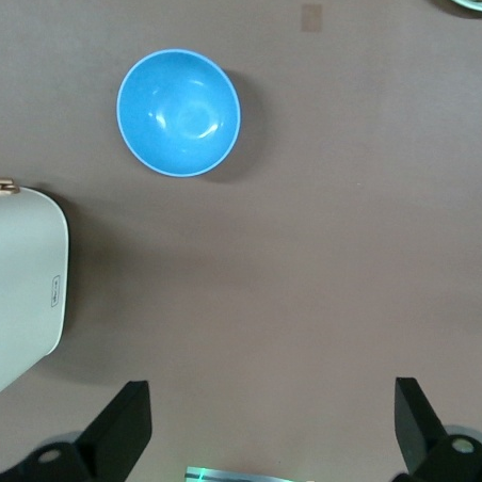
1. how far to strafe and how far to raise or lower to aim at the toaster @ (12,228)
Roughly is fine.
Left: 30 cm, up: 4 cm
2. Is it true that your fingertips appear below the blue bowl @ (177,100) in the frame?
Yes
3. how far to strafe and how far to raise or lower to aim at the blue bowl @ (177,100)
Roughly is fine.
Left: 14 cm, up: 19 cm
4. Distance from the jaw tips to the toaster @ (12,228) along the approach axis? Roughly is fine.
27 cm
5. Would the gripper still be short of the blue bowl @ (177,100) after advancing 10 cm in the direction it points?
Yes
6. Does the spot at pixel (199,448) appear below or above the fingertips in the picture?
Below
